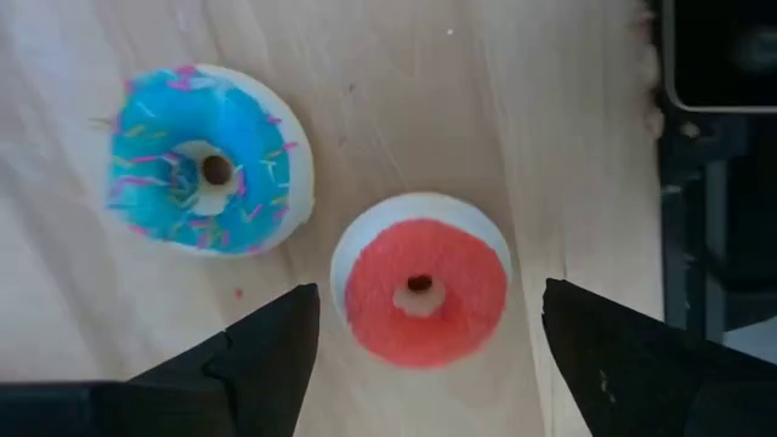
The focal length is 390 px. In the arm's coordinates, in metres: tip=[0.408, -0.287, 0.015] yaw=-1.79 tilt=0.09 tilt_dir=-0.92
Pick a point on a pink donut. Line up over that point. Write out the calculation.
Pink donut: at (423, 295)
Spot straight below the gripper: (427, 290)
Error right in the image ≈ -0.002 m
Error up in the image ≈ -0.001 m
Image right, in the arm's axes = (cos(yaw), sin(yaw)) = (cos(-1.79), sin(-1.79)) = (-0.217, -0.976)
Image up, in the arm's axes = (-sin(yaw), cos(yaw)) = (0.976, -0.217)
Move = error right · image right + error up · image up = -0.002 · (-0.217, -0.976) + (-0.001) · (0.976, -0.217) = (-0.001, 0.002) m
Goal = tip + move = (0.408, -0.287) + (-0.001, 0.002) = (0.407, -0.285) m
Length of the move = √((-0.001)² + 0.002²) = 0.002 m
Lined up before moving (within 0.02 m)? 0.002 < 0.02, so yes
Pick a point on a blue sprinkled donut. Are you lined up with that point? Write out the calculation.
Blue sprinkled donut: at (209, 158)
Spot straight below the gripper: (427, 290)
Error right in the image ≈ -0.056 m
Error up in the image ≈ 0.037 m
Image right, in the arm's axes = (cos(yaw), sin(yaw)) = (cos(-1.79), sin(-1.79)) = (-0.217, -0.976)
Image up, in the arm's axes = (-sin(yaw), cos(yaw)) = (0.976, -0.217)
Move = error right · image right + error up · image up = -0.056 · (-0.217, -0.976) + 0.037 · (0.976, -0.217) = (0.048, 0.047) m
Goal = tip + move = (0.408, -0.287) + (0.048, 0.047) = (0.456, -0.240) m
Length of the move = √(0.048² + 0.047²) = 0.067 m
Lined up (within 0.02 m)? 0.067 ≥ 0.02, so no
